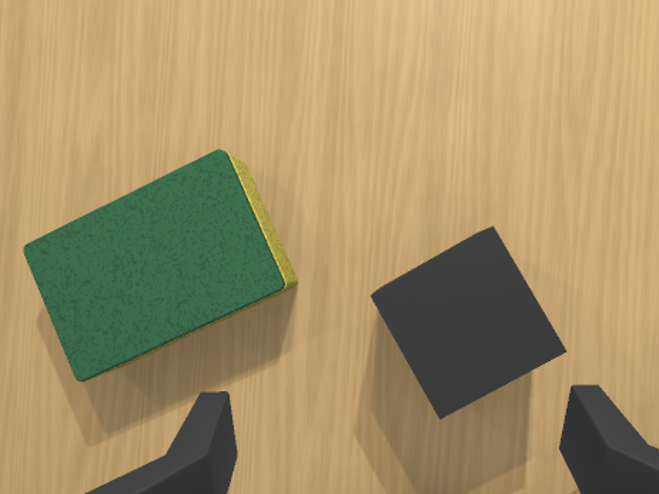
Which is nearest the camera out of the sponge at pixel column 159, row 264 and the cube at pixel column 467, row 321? the cube
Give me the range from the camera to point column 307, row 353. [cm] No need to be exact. The camera is 26cm from point column 307, row 353.
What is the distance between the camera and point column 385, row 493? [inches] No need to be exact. That's 10in.
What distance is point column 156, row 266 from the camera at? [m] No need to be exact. Its depth is about 0.24m.
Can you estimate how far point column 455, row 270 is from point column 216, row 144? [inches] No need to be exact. It comes to 6in.
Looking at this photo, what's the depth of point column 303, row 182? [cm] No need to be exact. The camera is 27cm from point column 303, row 182.
